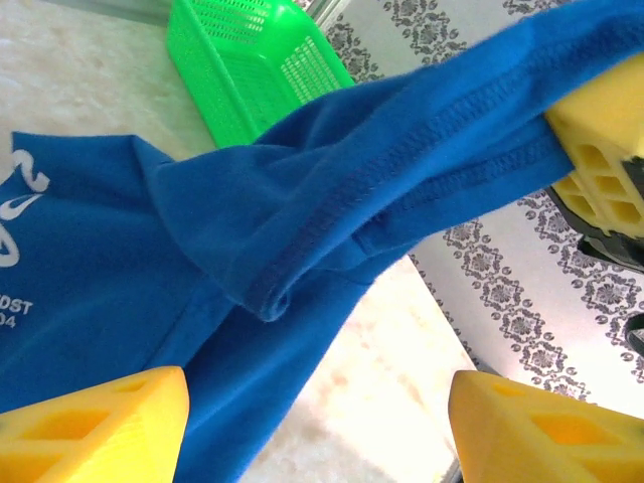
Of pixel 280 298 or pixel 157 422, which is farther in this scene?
pixel 280 298

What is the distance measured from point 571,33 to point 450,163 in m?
0.05

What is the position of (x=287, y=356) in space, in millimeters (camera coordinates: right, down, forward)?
(-13, 51, 180)

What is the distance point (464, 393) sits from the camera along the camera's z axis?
0.282 ft

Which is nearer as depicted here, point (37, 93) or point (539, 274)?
point (37, 93)

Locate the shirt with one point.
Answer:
(201, 272)

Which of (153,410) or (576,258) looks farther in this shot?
(576,258)

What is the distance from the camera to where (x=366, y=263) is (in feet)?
0.52

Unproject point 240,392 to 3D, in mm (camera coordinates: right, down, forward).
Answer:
(-36, 71, 189)

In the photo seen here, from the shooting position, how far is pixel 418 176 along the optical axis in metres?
0.11

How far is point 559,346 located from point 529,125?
60.1 centimetres

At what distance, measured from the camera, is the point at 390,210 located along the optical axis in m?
0.14

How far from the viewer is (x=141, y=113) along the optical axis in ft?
1.47

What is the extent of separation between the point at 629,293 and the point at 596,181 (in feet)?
1.75

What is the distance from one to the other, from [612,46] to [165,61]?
0.53 meters

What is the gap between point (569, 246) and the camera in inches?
22.42

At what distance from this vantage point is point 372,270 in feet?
0.54

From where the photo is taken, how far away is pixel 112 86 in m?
0.44
